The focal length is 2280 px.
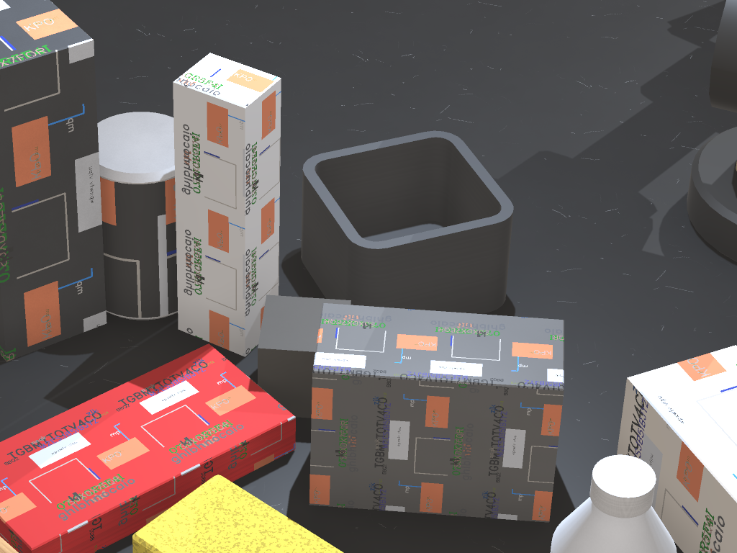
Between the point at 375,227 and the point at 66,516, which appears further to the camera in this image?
the point at 375,227

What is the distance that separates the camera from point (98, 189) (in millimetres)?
1341

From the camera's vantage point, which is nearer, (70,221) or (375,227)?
(70,221)

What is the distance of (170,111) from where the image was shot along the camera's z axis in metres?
1.594

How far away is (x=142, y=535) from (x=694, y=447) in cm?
29.9

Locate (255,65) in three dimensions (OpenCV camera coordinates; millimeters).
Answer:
(-81, -152, 1646)

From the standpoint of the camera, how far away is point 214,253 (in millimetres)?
1348

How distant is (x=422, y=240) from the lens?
1368mm

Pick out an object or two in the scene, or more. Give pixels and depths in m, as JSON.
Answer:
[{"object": "box", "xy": [436, 412], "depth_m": 1.232}]

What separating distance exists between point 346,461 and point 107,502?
0.133 metres

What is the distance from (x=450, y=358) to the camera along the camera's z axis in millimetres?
1234

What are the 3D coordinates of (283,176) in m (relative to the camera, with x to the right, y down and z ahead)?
(-0.057, -0.067, 1.536)

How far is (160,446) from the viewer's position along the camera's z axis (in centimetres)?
127.6

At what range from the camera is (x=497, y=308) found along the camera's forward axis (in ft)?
4.687

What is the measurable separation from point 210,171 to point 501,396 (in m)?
0.224

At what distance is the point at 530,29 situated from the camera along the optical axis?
5.572 feet

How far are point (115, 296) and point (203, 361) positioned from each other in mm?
91

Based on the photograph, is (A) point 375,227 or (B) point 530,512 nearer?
(B) point 530,512
